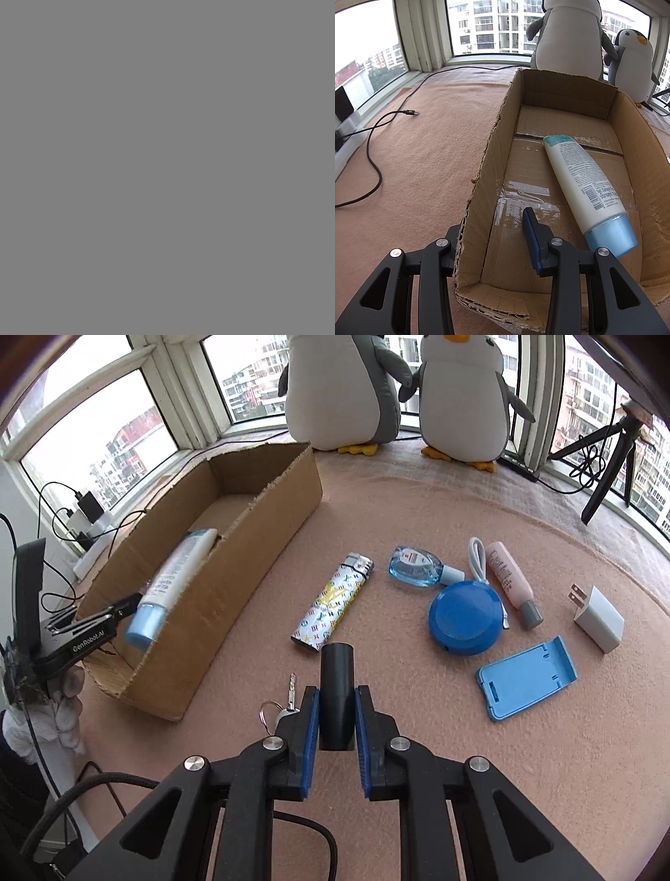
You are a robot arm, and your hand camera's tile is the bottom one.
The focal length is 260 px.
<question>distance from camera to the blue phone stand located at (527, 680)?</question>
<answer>About 13.2 centimetres from the camera.</answer>
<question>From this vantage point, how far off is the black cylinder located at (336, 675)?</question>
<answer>It's 11.9 centimetres away.</answer>
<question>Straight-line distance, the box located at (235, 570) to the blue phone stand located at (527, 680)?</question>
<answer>It comes to 21.0 centimetres.</answer>
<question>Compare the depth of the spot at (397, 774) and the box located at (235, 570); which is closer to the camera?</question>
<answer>It's the spot at (397, 774).</answer>
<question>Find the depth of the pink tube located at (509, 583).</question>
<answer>Depth: 15.5 centimetres.</answer>
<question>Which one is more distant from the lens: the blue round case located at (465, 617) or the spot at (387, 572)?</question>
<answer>The spot at (387, 572) is further.</answer>
